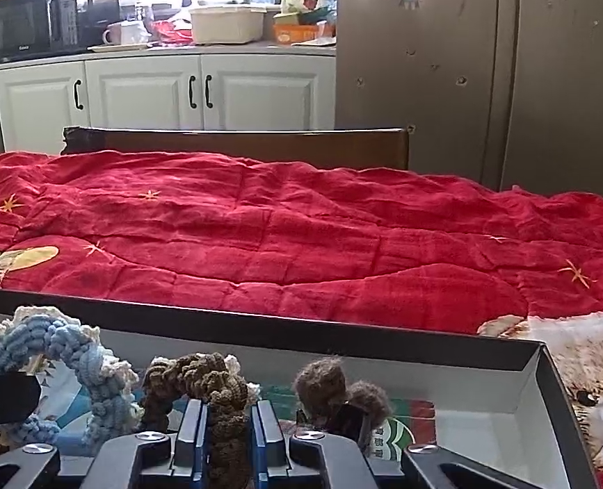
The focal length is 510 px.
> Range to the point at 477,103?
121.6 centimeters.
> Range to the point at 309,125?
166.8 centimeters.
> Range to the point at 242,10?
165.9 centimeters.
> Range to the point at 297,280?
32.2 centimeters.
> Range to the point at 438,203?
43.3 centimeters.
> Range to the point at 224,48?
161.6 centimeters.
